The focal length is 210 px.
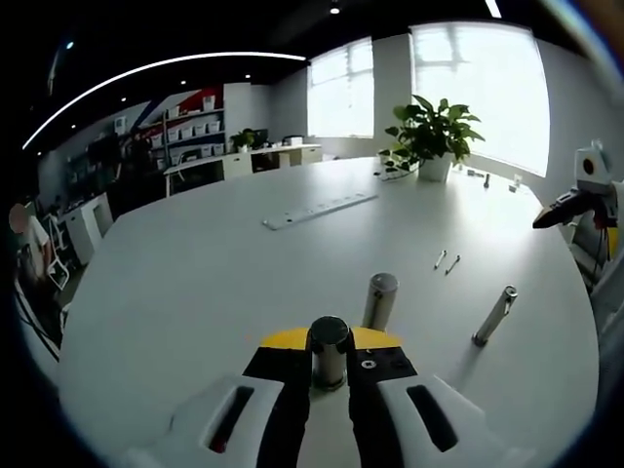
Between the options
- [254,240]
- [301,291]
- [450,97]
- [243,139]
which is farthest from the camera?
[243,139]

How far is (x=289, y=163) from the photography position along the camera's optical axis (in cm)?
331.6

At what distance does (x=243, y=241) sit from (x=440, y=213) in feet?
1.36

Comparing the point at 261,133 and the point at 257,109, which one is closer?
the point at 261,133

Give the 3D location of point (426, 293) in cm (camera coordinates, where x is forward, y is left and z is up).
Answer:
(20.3, -11.2, -6.1)

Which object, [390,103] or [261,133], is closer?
[390,103]

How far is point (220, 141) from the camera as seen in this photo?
4.09 m

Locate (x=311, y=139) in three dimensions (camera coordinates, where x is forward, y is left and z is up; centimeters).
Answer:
(385.3, 27.9, 198.8)

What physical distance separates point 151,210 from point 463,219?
90.2cm

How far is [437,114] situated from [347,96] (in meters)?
2.95

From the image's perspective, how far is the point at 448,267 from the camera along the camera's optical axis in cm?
24.2

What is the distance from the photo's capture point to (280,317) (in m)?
0.18

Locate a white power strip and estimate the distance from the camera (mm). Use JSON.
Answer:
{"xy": [321, 210], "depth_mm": 428}

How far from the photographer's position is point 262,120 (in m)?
4.56

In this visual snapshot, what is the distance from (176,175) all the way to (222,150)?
4.714ft

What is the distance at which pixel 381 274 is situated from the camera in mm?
137

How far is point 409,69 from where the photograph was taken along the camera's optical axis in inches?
72.09

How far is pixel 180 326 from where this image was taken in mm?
159
